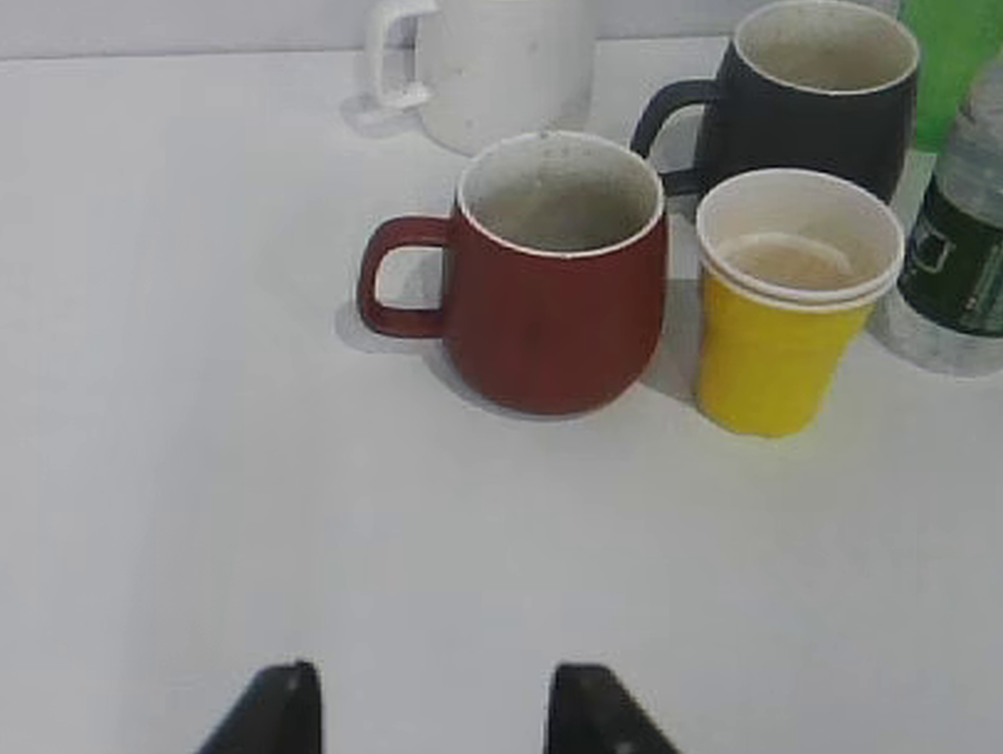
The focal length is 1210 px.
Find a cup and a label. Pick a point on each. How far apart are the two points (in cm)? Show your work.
Cup: pixel (569, 268), depth: about 42.6 cm
Label: pixel (982, 280), depth: about 45.9 cm
Gap in the image plane: about 15.9 cm
Depth gap = 45.9 - 42.6 = 3.3 cm
Total distance = sqrt(gap in the image plane^2 + depth gap^2) = sqrt(15.9^2 + 3.3^2) = 16.2 cm
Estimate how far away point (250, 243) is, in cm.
55.9
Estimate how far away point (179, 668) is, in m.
0.40
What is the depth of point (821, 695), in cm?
38.9
